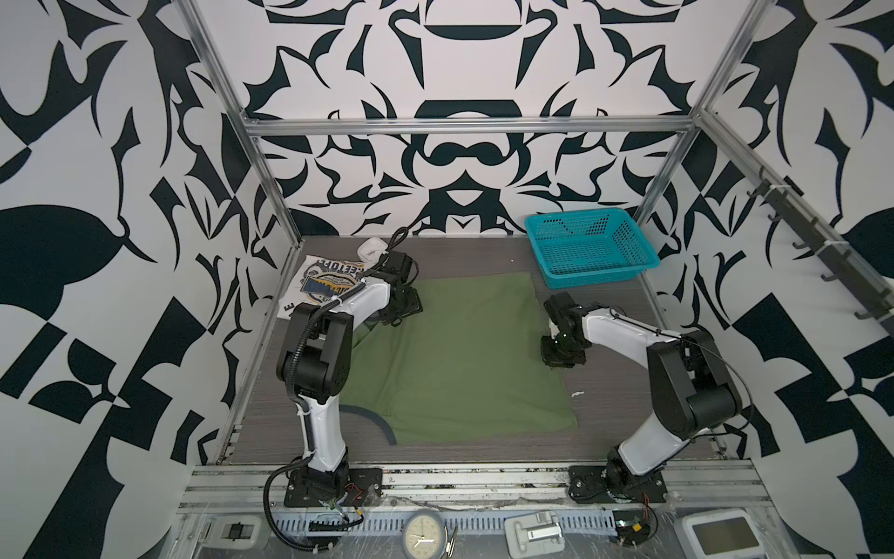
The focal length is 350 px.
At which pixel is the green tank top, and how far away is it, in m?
(476, 360), 0.945 m
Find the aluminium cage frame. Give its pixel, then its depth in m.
(257, 128), 0.953 m
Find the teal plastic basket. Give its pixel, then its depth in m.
(600, 245), 1.217 m
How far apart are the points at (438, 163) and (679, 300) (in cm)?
81.4
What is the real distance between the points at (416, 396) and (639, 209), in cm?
93.9
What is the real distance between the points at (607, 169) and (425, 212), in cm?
59.2
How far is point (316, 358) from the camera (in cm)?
52.2
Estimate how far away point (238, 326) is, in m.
0.955
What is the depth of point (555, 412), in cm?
84.2
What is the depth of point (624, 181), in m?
1.124
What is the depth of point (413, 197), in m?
1.148
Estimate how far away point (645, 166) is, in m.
1.062
